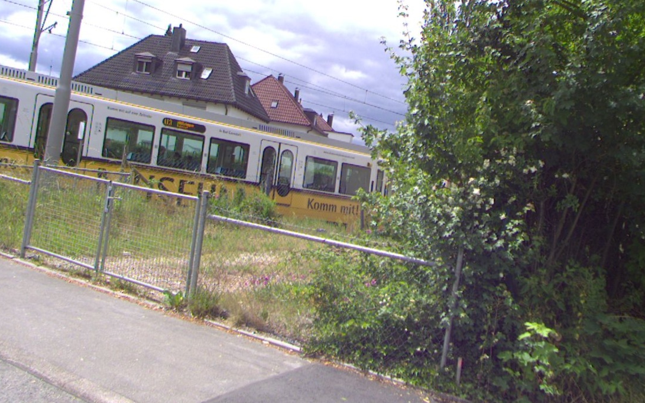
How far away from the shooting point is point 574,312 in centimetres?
495

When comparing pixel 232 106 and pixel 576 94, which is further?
pixel 232 106

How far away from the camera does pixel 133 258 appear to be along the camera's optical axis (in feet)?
27.8

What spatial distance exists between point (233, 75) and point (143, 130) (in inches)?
1012

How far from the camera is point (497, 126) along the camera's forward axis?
4.63m

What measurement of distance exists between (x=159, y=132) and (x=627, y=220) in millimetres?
17846

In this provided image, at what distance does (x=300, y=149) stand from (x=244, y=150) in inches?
89.0

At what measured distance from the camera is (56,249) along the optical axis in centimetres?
794

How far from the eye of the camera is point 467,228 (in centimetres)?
453

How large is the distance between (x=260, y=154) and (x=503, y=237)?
1900 cm

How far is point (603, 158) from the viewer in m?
4.45

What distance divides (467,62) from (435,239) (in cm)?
165

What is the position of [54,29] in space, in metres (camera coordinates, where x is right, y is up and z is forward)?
(-8.95, 5.56, 19.59)

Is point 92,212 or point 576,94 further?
point 92,212

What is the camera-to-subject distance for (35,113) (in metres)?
18.6

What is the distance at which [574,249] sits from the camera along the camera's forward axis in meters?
5.03

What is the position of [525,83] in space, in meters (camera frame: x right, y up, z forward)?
(1.57, 0.88, 4.43)

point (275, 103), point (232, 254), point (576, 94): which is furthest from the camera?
point (275, 103)

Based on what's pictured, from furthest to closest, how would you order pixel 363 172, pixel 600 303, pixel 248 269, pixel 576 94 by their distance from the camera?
pixel 363 172, pixel 248 269, pixel 600 303, pixel 576 94

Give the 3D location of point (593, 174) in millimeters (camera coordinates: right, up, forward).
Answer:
(2157, 207, 4577)

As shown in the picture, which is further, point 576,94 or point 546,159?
point 546,159

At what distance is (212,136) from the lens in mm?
19516

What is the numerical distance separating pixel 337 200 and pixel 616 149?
60.3 feet
